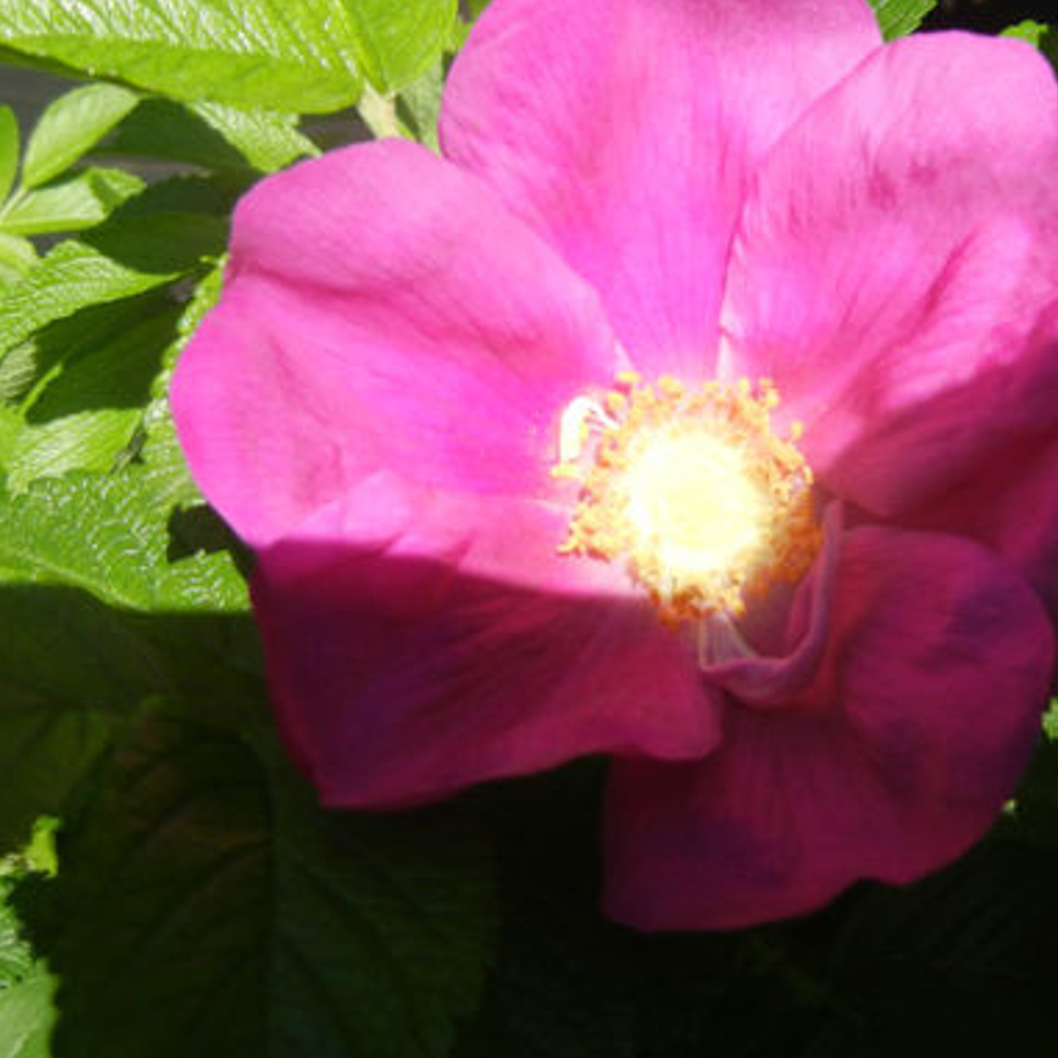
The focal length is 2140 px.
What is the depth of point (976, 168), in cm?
18.0
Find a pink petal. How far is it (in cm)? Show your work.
Location: (928, 273)
Opposite edges: (895, 517), (962, 34)
Apparent span = √((962 - 895)² + (517 - 34)²) = 488 px
True span ≈ 4.2 cm
Depth = focal length × true span / apparent span = 2140 × 4.2 / 488 = 18.4 cm
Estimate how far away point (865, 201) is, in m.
0.188
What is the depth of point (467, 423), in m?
0.204
